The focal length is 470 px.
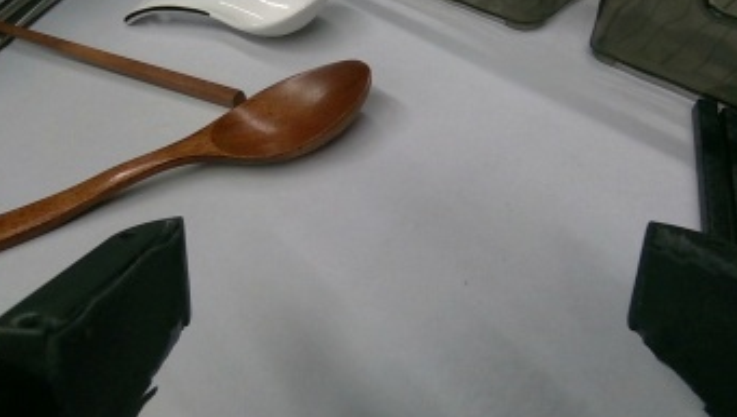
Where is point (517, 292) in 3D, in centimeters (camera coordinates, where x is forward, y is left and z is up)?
(13.6, -4.3, -2.4)

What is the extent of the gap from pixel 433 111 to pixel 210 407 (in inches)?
5.11

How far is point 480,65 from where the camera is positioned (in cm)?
19.9

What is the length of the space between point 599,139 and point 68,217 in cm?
19.6

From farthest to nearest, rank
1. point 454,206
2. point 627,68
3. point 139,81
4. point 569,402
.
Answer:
point 139,81 → point 627,68 → point 454,206 → point 569,402

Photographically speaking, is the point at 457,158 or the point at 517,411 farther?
the point at 457,158

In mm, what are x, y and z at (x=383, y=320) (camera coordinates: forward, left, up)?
(136, -4, -32)

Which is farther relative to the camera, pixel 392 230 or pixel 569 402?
pixel 392 230

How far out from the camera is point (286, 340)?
0.447 feet

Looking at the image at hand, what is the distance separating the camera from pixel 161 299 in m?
0.072

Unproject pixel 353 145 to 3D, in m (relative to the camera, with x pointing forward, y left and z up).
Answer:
(0.182, 0.006, 0.024)

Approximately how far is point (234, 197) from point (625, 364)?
0.134 meters

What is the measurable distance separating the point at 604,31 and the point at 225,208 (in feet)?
0.526

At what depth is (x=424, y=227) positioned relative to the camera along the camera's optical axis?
15.4 cm

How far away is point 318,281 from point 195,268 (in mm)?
43

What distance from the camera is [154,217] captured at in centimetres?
17.1

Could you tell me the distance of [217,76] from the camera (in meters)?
0.222

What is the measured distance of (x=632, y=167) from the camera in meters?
0.158

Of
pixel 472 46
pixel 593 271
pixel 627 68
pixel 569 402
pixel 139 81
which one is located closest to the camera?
pixel 569 402

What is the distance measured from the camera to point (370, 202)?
0.535ft

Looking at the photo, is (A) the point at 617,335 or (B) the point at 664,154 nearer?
(A) the point at 617,335

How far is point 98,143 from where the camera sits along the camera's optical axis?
204 millimetres
